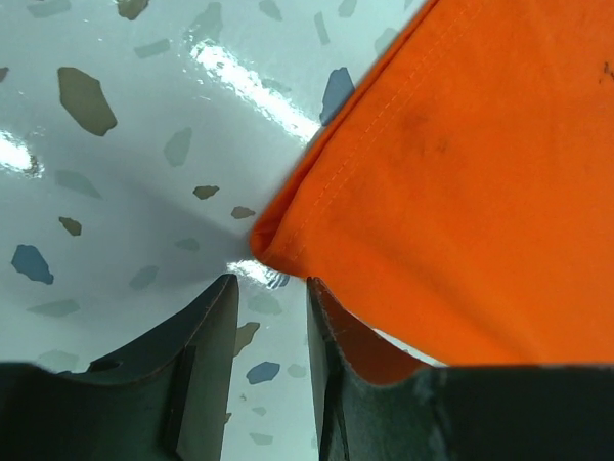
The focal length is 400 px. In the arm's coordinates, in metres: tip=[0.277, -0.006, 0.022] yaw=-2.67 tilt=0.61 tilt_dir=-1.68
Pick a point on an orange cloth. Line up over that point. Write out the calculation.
Orange cloth: at (448, 207)
Spot straight below the gripper: (259, 267)
Error right in the image ≈ 0.090 m
Error up in the image ≈ 0.017 m
Image right, in the arm's axes = (cos(yaw), sin(yaw)) = (cos(-2.67), sin(-2.67)) = (-0.891, -0.454)
Image up, in the arm's axes = (-sin(yaw), cos(yaw)) = (0.454, -0.891)
Move = error right × image right + error up × image up = 0.090 × (-0.891, -0.454) + 0.017 × (0.454, -0.891) = (-0.072, -0.056) m
Goal = tip + move = (0.277, -0.006) + (-0.072, -0.056) = (0.205, -0.062) m
Distance to move = √((-0.072)² + (-0.056)²) = 0.091 m
Already lined up (within 0.02 m)? 0.091 ≥ 0.02, so no
